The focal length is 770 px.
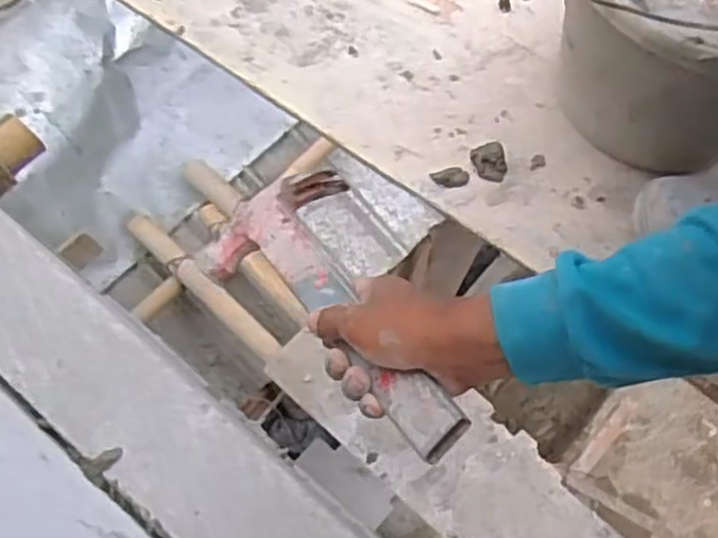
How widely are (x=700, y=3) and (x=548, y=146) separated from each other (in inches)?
5.62

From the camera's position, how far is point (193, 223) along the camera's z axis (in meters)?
2.656

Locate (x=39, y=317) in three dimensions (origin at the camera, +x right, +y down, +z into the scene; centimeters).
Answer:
(-20.3, 3.3, 53.3)

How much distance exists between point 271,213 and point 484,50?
217 mm

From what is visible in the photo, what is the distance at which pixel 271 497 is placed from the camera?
18.41 inches

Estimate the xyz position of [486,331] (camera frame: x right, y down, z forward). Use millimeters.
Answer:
(74, 36, 424)

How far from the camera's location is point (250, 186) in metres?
2.662

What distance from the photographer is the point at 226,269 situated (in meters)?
0.612

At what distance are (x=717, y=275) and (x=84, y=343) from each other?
387 millimetres

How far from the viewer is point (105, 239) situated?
2.511 m

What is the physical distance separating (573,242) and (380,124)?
168 mm

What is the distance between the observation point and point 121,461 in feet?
1.599

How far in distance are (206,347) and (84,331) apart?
2235 mm

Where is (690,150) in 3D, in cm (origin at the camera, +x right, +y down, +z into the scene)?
(23.8, -8.4, 52.5)

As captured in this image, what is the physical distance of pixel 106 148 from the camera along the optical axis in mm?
2495

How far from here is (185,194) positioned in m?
2.650

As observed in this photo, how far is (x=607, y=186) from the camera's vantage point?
56.0cm
